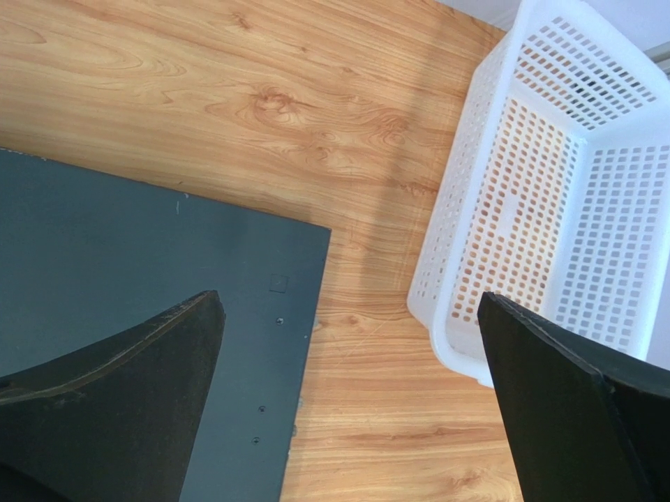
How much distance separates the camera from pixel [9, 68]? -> approximately 0.317m
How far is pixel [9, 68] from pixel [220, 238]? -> approximately 0.185m
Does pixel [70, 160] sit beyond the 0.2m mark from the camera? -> yes
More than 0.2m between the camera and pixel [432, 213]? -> yes
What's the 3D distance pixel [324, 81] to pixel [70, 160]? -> approximately 0.217m
